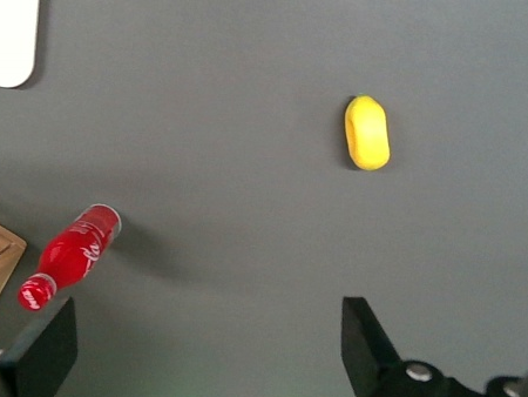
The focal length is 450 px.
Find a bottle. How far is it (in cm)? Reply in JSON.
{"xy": [74, 250], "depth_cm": 46.7}
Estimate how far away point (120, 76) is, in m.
0.541
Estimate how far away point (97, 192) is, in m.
0.575
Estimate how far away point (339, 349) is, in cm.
60.8
